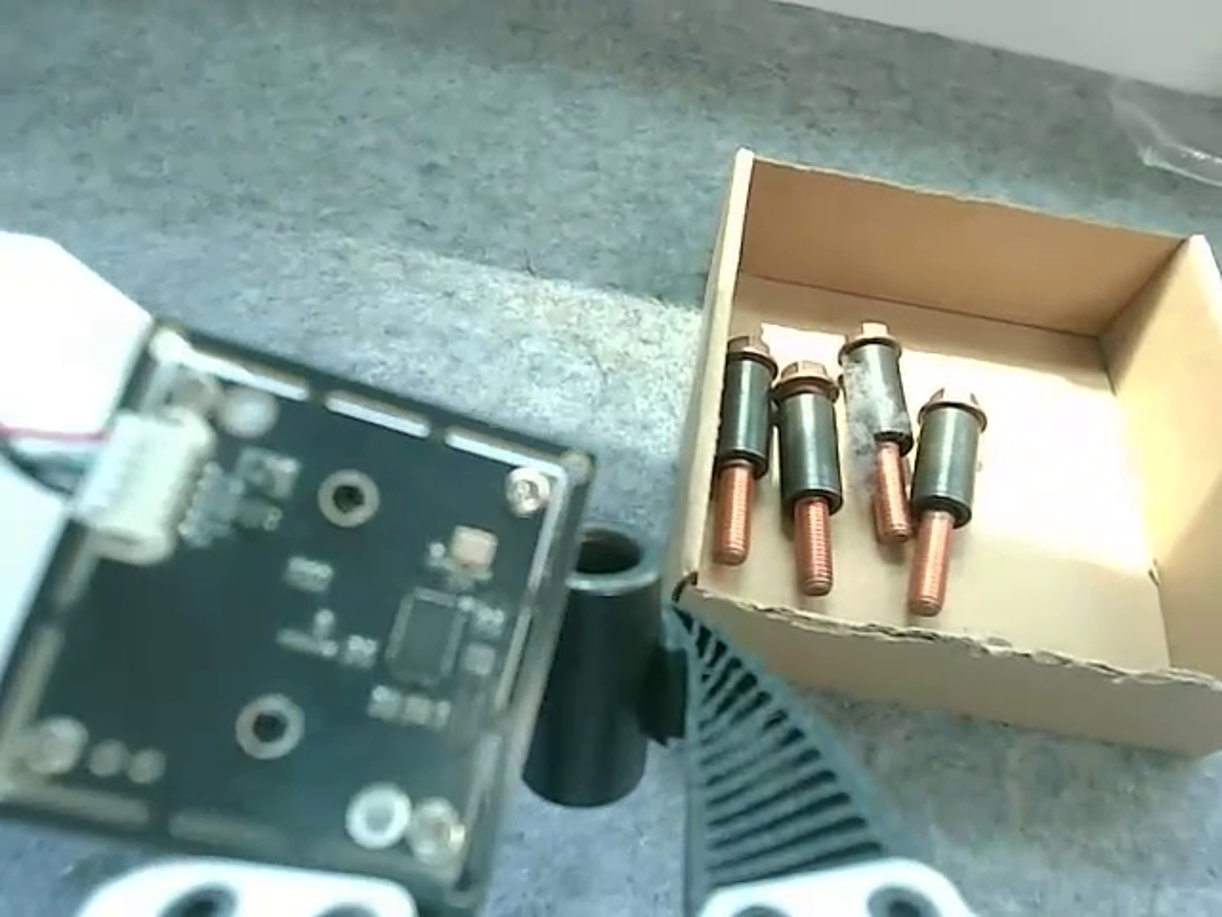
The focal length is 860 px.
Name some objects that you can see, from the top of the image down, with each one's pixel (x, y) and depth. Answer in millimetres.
clear plastic bag: [1171, 130]; 404 mm
copper bolt with black sleeve: [871, 381]; 267 mm
copper bolt with black sleeve: [804, 394]; 263 mm
copper bolt with black sleeve: [953, 423]; 262 mm
copper bolt with black sleeve: [743, 446]; 249 mm
cardboard box: [1085, 598]; 254 mm

